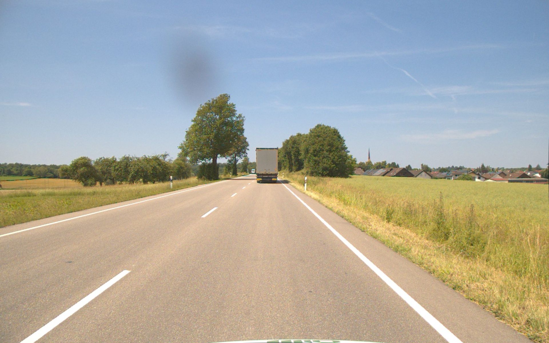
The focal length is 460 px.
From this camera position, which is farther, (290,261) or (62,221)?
(62,221)

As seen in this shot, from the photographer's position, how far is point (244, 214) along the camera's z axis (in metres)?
16.1

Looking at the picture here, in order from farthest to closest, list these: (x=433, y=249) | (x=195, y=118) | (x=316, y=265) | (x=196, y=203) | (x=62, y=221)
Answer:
(x=195, y=118) → (x=196, y=203) → (x=62, y=221) → (x=433, y=249) → (x=316, y=265)

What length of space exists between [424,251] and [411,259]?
1.21 metres

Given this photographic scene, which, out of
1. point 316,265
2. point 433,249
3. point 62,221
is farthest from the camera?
point 62,221

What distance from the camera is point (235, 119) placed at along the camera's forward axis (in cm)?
7918

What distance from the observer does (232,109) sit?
257 feet

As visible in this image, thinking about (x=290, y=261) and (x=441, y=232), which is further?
(x=441, y=232)

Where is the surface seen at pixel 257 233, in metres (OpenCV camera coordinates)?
(-0.52, 1.51, 11.27)

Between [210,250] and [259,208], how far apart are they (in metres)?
9.89

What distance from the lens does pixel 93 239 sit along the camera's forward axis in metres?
10.2

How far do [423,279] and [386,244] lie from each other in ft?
10.4

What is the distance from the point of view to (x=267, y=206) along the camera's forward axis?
19884 millimetres

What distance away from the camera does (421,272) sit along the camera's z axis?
706 cm

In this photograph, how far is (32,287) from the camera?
6.01m

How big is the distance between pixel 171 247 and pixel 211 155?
212 ft

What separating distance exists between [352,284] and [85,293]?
342 cm

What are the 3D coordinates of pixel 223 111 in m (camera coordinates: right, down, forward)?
(-8.79, -8.64, 72.95)

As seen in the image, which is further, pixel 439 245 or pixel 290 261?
pixel 439 245

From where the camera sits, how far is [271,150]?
2087 inches

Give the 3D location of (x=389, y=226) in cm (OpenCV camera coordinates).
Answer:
(339, 170, 1414)

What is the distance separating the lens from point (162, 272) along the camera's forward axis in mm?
6908

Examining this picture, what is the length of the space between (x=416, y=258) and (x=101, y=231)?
24.7ft
